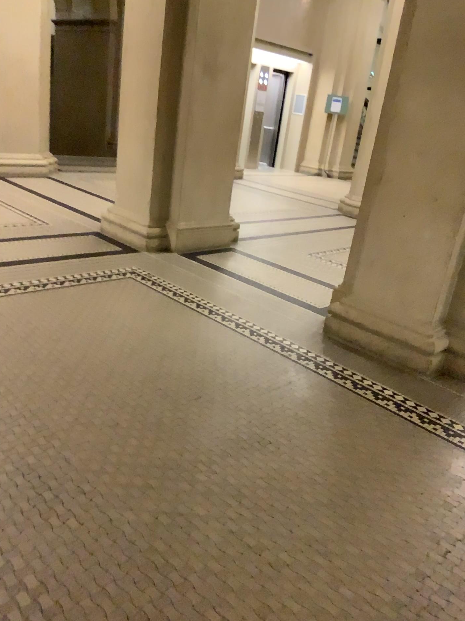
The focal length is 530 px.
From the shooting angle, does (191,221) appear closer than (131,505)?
No

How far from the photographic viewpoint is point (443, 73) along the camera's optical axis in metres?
2.72

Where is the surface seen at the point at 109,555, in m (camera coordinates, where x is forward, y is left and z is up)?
(1.55, 0.36, -0.72)

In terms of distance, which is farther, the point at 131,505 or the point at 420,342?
the point at 420,342

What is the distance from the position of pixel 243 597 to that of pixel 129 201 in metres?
3.94

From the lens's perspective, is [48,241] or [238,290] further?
[48,241]

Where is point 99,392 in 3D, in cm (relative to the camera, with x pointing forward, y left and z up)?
(236, 59, -36)

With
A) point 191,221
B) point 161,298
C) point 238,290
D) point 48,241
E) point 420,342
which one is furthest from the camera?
point 191,221

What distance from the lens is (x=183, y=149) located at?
4.53m

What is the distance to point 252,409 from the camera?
240 centimetres

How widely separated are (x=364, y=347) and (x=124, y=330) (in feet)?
4.69

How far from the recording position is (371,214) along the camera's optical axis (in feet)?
10.4

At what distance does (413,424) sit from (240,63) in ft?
11.5

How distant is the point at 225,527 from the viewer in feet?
5.58

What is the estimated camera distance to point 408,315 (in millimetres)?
3065

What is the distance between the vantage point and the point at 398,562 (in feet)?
5.44

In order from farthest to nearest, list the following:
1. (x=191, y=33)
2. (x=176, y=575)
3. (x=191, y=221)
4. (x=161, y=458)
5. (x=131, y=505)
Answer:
(x=191, y=221), (x=191, y=33), (x=161, y=458), (x=131, y=505), (x=176, y=575)

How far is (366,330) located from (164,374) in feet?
4.34

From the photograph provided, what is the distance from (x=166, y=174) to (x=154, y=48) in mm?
995

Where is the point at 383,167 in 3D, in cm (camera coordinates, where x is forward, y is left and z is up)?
(303, -87, 83)

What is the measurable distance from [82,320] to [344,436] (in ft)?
5.35

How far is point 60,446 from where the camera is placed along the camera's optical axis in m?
1.97

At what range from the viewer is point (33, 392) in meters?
2.29
